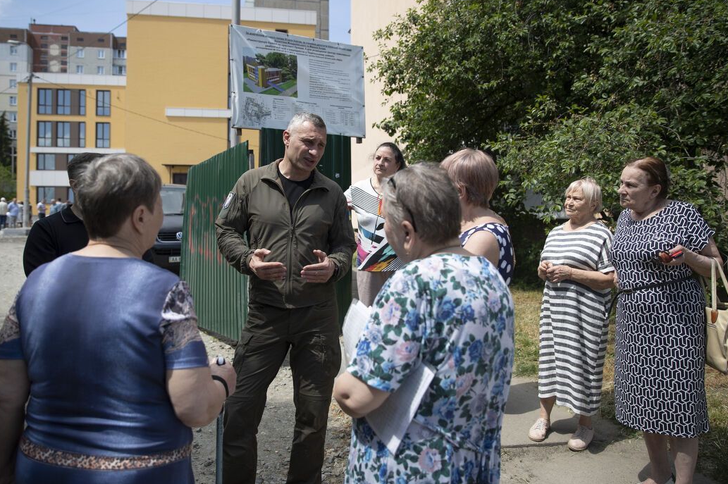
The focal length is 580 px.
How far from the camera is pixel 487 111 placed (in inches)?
430

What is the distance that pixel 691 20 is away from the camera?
5859 millimetres

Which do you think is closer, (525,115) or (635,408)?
(635,408)

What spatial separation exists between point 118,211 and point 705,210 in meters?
5.45

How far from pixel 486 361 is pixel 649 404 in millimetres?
2046

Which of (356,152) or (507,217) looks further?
(356,152)

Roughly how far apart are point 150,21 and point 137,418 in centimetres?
3851

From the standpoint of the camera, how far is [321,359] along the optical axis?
3.21m

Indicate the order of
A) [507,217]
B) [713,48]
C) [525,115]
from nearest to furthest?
1. [713,48]
2. [525,115]
3. [507,217]

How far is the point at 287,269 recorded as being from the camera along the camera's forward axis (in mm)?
3171

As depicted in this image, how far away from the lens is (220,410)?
1.81 m

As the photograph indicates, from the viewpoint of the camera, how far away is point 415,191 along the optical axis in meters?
1.83

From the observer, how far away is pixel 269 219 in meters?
3.23

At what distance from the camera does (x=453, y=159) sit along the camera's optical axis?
290cm

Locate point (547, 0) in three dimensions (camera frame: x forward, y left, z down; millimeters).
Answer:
(8518, -2659, -3509)

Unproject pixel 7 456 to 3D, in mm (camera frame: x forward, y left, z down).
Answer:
(1736, 1072, 646)

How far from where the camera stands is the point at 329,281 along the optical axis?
3282mm

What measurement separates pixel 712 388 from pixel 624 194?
115 inches

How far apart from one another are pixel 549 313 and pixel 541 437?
2.99ft

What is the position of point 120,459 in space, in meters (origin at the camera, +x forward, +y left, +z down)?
(1.58, 0.67, 0.60)

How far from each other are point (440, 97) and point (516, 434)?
23.8ft

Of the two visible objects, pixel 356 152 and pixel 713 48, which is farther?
pixel 356 152

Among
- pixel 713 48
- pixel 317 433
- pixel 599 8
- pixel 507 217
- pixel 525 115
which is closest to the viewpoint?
pixel 317 433
